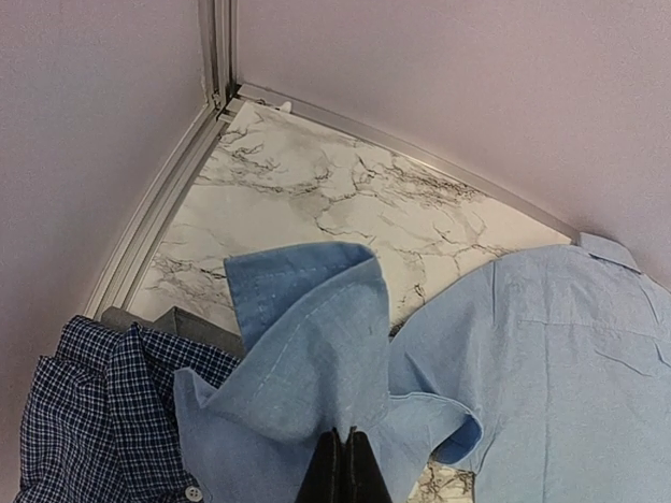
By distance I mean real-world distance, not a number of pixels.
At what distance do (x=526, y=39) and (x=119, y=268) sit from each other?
45.3 centimetres

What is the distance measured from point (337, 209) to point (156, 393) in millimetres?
242

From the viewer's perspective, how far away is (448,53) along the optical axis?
11.92 inches

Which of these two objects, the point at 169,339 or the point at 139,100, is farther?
the point at 139,100

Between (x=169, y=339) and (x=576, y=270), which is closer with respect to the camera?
(x=169, y=339)

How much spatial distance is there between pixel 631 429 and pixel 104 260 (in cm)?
69.4

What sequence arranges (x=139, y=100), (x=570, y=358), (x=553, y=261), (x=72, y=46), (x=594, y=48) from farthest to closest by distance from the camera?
(x=553, y=261), (x=570, y=358), (x=139, y=100), (x=594, y=48), (x=72, y=46)

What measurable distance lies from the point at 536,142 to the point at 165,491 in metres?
0.475

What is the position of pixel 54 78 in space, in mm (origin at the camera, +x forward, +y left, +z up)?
(177, 192, 119)

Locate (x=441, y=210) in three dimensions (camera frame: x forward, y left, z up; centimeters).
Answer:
(39.2, -11.8, 4.6)

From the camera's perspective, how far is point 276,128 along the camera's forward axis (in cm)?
39.0

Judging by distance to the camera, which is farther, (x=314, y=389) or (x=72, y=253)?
(x=72, y=253)

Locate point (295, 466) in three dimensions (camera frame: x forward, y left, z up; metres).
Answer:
(0.095, 0.012, -0.064)

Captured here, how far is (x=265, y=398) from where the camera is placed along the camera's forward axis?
96 millimetres

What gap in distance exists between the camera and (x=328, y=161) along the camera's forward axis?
1.267ft

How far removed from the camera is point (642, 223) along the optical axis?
37.2 cm

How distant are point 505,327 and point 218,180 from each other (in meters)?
0.339

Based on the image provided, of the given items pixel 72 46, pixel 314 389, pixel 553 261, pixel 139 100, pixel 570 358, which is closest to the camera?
pixel 314 389

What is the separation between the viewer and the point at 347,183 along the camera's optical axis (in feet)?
1.249

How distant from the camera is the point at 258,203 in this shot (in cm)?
35.3

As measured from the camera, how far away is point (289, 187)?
36.5 centimetres

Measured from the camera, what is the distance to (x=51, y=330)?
0.266 meters

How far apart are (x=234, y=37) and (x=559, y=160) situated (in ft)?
1.316
